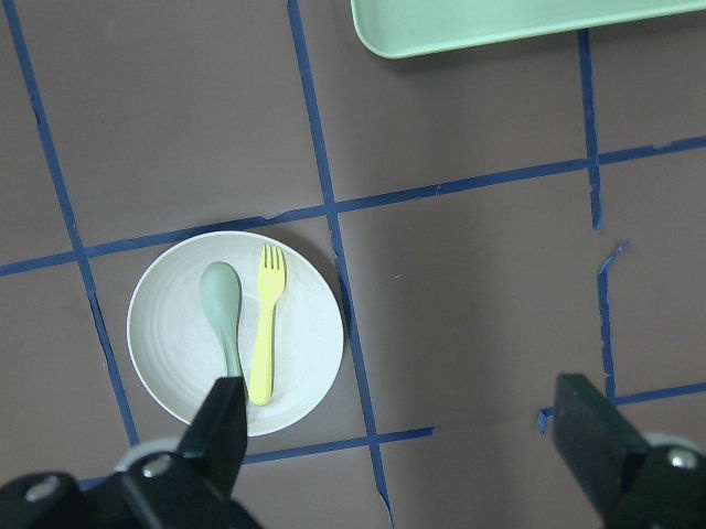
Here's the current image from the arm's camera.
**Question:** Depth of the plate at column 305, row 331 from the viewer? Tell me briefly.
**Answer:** 50 cm, roughly.

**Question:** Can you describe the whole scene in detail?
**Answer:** A white plate holding a pale green spoon and a yellow fork sits on a grey-brown surface marked with a grid of blue tape. Part of a light green tray or container shows at the top edge, and some of the tape lines are broken or peeling. Two black gripper fingers reach in from the bottom corners.

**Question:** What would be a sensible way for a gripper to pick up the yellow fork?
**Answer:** Close the fingers gently across the sides of its handle, taking care not to catch the spoon beside it.

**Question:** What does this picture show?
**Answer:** It shows a robot gripper's view of a taped surface with a plate of plastic-looking cutlery and part of a light green container.

